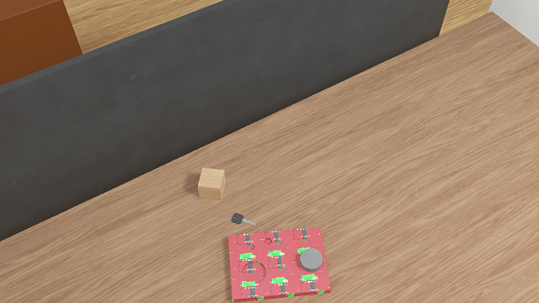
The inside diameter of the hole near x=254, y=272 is 0.05 metres.
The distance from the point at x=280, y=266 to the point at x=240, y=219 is 0.14 metres.
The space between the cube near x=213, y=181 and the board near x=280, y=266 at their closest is 0.10 metres.
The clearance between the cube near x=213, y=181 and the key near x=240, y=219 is 0.04 metres.
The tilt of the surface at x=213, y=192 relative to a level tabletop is 89 deg.
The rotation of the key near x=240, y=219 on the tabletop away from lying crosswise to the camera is 23 deg.
